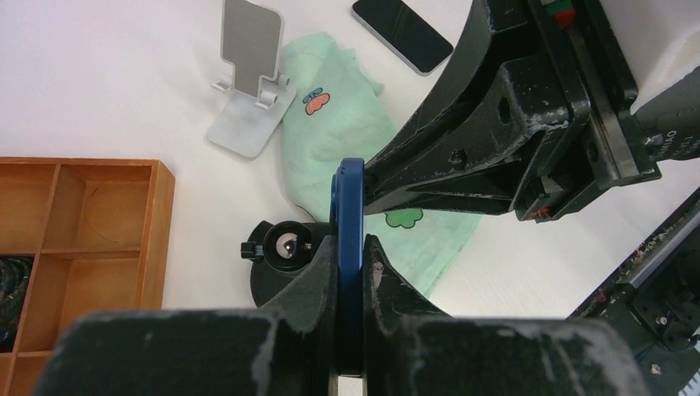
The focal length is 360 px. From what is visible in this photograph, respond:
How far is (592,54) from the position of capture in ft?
0.32

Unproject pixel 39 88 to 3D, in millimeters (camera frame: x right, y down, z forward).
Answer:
(-360, -126, 402)

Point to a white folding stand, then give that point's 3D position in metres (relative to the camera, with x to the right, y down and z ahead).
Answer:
(248, 91), at (-0.115, -0.115, 0.380)

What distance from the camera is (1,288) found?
0.29 meters

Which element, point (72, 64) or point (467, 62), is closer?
point (467, 62)

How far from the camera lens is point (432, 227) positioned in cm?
40.6

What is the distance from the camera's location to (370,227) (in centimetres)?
39.4

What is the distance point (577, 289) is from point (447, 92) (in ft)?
1.27

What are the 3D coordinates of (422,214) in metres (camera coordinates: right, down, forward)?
(0.076, 0.018, 0.409)

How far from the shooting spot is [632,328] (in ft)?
1.34

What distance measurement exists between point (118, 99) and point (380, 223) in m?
0.34

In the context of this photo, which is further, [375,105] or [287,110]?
[287,110]

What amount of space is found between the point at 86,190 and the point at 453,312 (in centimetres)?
41.2

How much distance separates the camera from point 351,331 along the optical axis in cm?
9.6

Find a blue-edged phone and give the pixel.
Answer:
[350, 223]

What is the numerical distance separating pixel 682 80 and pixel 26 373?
0.45 metres

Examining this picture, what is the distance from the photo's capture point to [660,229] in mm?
459

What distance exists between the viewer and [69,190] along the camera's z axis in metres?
0.34

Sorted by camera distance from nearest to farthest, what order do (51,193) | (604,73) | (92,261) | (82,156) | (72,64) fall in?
(604,73) < (51,193) < (92,261) < (82,156) < (72,64)
